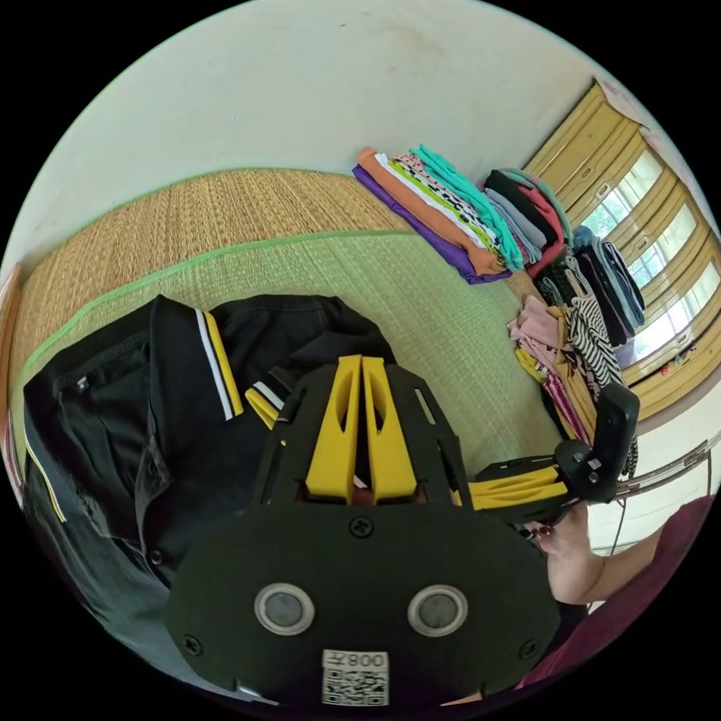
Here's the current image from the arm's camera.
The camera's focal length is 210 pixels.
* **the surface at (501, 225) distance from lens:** 40 cm.
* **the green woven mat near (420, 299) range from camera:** 37 cm.
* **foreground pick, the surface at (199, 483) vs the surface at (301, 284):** The surface at (199, 483).
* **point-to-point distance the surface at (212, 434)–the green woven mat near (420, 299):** 37 cm.
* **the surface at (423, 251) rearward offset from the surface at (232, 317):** 28 cm.
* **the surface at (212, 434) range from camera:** 16 cm.
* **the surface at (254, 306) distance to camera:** 21 cm.
